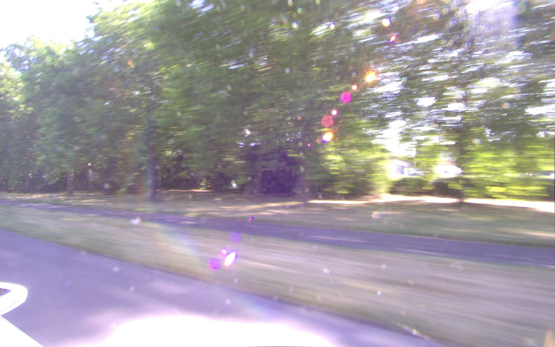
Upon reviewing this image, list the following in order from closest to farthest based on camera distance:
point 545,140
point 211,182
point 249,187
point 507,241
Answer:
point 507,241
point 545,140
point 249,187
point 211,182

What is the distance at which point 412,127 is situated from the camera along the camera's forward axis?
1721 centimetres

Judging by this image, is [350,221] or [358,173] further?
[358,173]

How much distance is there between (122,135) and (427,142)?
20600mm

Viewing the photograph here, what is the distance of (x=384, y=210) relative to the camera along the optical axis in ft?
46.4

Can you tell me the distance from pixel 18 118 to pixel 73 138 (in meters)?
15.0

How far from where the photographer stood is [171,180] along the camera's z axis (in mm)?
46548

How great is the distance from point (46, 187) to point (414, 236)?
50.6 meters

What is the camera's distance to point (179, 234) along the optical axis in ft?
26.4

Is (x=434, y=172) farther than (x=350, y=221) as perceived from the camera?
Yes

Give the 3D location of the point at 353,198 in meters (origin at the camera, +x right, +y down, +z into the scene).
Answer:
(6.15, 1.55, 23.17)

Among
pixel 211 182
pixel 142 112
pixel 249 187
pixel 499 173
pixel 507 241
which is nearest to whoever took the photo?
pixel 507 241

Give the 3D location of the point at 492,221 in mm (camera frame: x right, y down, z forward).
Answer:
(8054, 1544, 10646)

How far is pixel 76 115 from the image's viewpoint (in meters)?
19.1

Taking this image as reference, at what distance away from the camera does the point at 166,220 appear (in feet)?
38.2

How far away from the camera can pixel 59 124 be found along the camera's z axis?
1803 cm

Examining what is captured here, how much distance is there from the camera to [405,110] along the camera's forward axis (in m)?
11.1

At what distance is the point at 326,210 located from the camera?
1429 centimetres

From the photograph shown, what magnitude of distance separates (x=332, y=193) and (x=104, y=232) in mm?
19550

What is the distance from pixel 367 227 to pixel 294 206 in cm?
666

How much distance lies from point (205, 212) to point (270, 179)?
1687 cm

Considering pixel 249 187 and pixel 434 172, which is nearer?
pixel 434 172

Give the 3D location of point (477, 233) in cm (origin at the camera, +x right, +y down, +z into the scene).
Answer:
(569, 149, 809)
